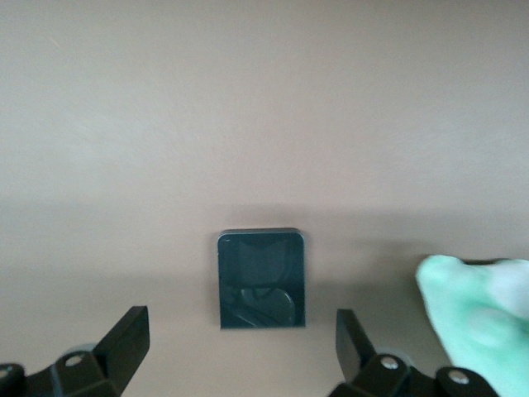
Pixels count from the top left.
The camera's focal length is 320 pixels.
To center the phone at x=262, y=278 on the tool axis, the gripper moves 0.8 cm to the right and 2.1 cm down.
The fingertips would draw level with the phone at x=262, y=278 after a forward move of 11.1 cm.
